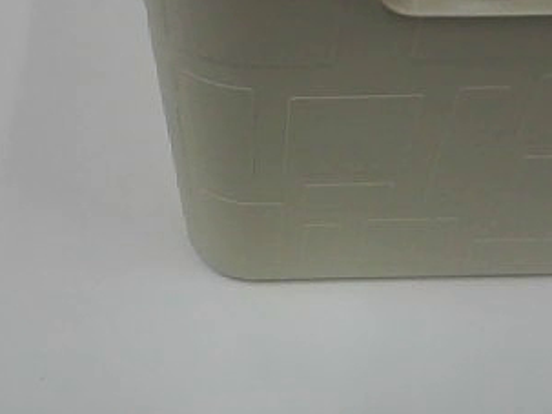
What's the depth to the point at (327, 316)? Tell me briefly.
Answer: 0.407 metres or so.
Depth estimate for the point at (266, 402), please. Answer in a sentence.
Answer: The point at (266, 402) sits about 0.379 metres away.
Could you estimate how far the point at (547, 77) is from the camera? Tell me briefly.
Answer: Close to 0.312 metres.
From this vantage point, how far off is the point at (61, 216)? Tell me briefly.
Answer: Approximately 0.441 metres.
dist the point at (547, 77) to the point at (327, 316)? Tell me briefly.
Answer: 0.149 metres or so.
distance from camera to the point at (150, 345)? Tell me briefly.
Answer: Depth: 0.395 metres.
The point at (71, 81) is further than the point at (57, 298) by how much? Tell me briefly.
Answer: Just about 0.091 metres.
